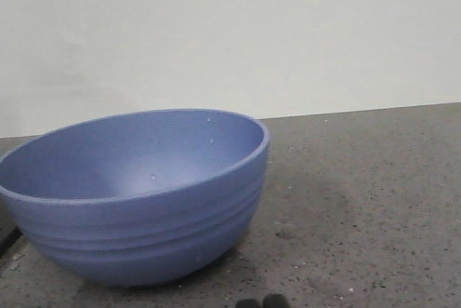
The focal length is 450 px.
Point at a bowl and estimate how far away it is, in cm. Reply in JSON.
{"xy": [135, 198], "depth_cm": 19.2}
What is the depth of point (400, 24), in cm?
53.5
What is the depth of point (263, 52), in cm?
53.9
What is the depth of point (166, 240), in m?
0.211
